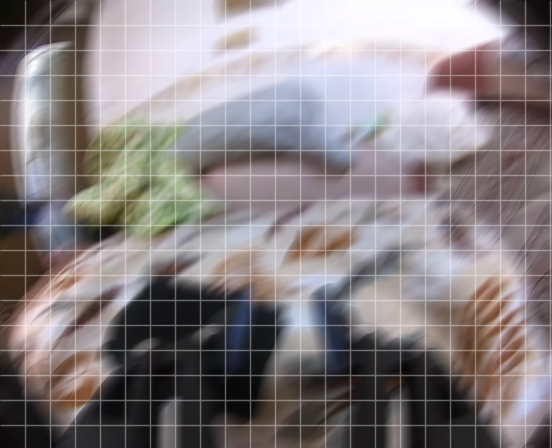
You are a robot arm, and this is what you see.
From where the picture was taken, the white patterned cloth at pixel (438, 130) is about 0.393 m away.
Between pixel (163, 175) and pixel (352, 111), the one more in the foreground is pixel (163, 175).
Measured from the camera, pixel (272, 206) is 0.608 m away.
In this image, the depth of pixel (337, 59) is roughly 0.599 m.
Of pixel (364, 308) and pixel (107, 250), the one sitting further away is pixel (107, 250).
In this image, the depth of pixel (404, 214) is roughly 0.432 m.
